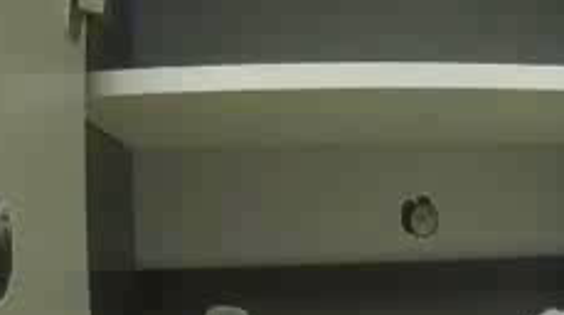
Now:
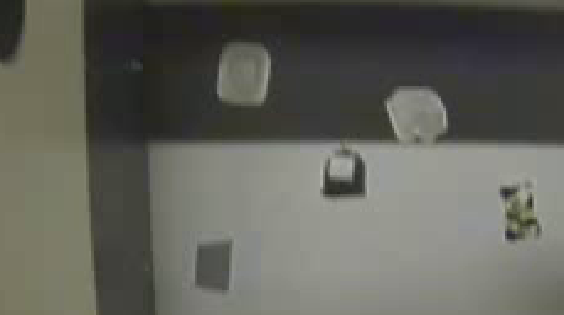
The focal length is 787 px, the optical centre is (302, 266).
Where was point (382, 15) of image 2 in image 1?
[349, 273]
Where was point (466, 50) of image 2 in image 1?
[427, 300]
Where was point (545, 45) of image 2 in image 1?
[498, 290]
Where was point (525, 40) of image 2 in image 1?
[480, 287]
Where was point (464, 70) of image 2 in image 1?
out of view
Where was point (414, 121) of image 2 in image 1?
out of view
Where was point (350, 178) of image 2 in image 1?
out of view
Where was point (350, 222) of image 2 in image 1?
out of view
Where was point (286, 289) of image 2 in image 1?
out of view
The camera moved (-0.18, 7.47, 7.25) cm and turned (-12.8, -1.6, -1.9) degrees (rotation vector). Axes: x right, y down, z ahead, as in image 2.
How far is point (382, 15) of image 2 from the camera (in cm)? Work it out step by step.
Same point in image 1: (349, 273)
Lens distortion: too large to triangulate
Estimated depth ≈ 57.9 cm
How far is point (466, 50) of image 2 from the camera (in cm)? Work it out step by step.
Same point in image 1: (427, 300)
Lens distortion: too large to triangulate
Estimated depth ≈ 58.6 cm
